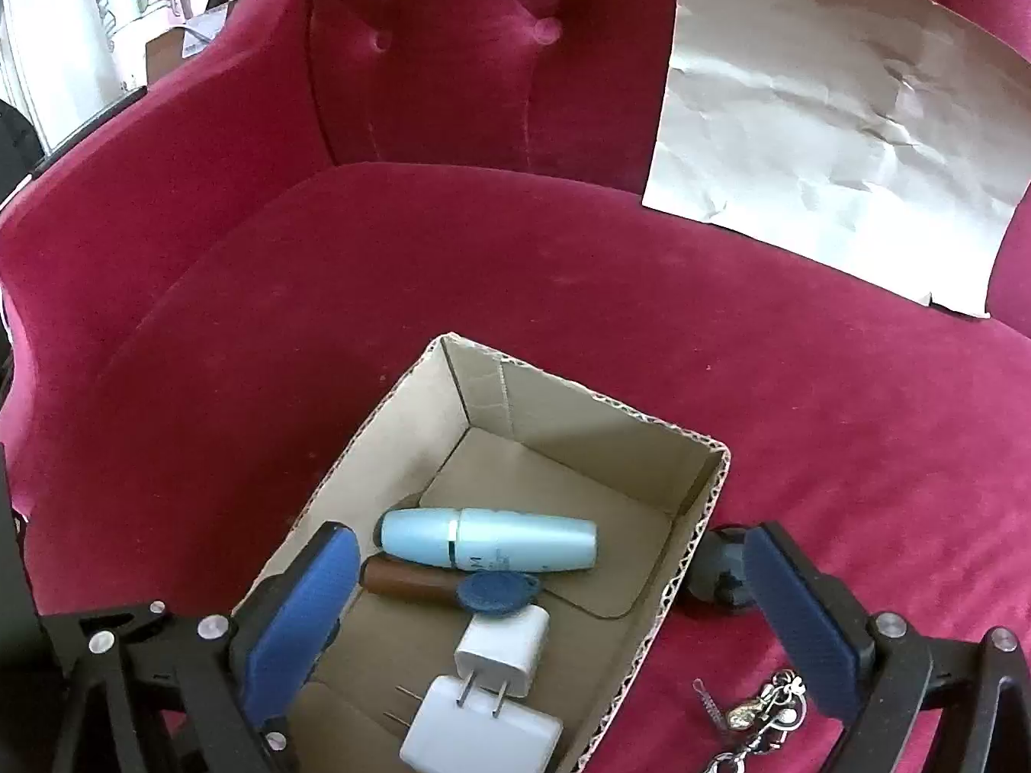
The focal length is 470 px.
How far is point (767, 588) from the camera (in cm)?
9.1
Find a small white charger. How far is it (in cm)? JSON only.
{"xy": [502, 647], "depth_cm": 14.7}
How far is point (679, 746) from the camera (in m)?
0.147
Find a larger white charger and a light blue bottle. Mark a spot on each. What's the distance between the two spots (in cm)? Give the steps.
Larger white charger: pixel (480, 746), depth ≈ 12.7 cm
Light blue bottle: pixel (487, 540), depth ≈ 17.3 cm
Difference across the image ≈ 6.6 cm
Depth difference = 17.3 - 12.7 = 4.6 cm
Straight-line distance = √(difference across the image² + depth difference²) = √(6.6² + 4.6²) = 8.0 cm
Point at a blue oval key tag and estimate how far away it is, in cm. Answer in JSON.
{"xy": [496, 594], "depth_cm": 16.0}
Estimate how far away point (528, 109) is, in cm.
35.4
